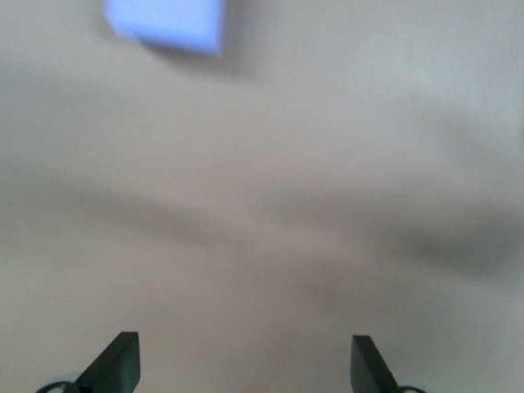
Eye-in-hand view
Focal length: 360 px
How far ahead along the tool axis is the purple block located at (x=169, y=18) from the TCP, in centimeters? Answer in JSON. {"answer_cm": 5.2}
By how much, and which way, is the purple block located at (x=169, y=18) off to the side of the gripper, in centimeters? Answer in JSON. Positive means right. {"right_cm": -4.6}
